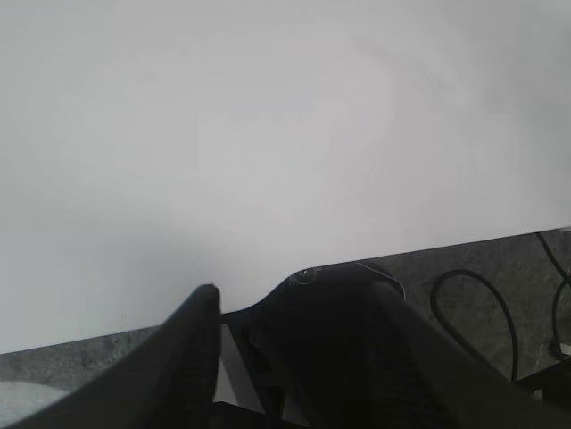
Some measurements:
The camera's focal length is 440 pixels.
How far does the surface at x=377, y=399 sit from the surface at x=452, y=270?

About 149cm.

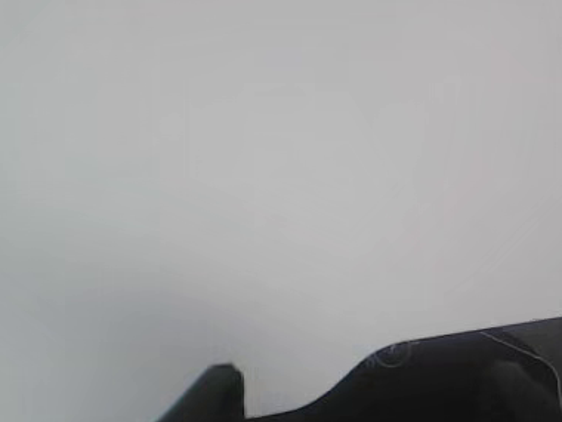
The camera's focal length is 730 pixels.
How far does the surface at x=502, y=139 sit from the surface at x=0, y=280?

About 25cm.

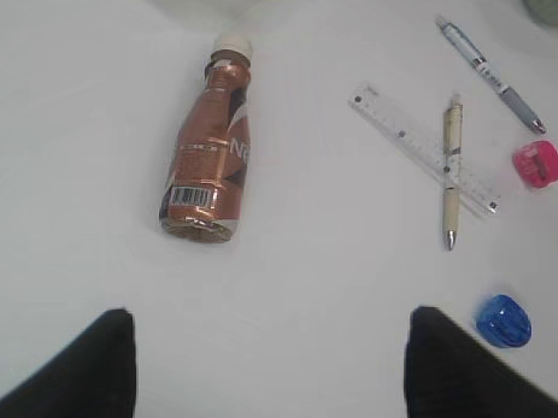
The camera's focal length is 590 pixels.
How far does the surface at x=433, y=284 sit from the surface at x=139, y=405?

About 25cm.

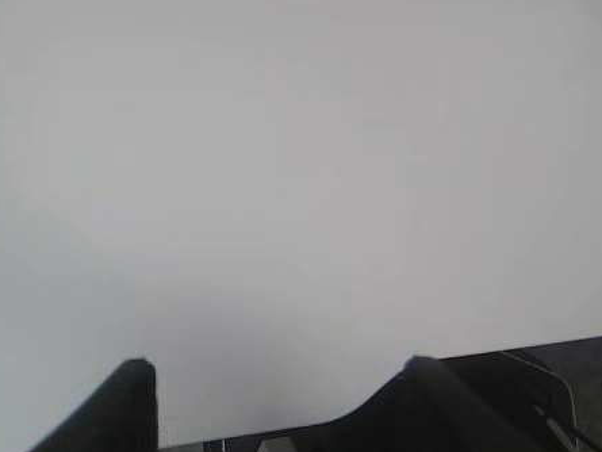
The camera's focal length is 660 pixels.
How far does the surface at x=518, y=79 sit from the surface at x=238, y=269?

About 18cm.

